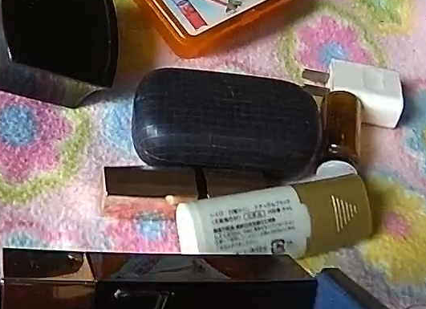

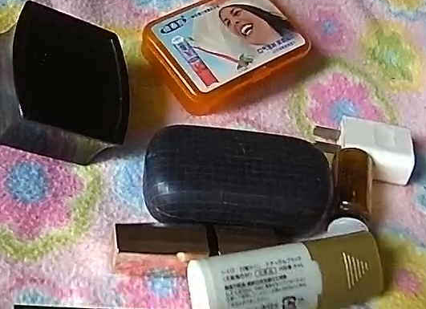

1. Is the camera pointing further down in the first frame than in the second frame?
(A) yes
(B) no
(A)
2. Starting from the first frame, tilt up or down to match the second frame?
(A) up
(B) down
(A)
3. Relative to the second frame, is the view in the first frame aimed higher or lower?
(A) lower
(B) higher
(A)
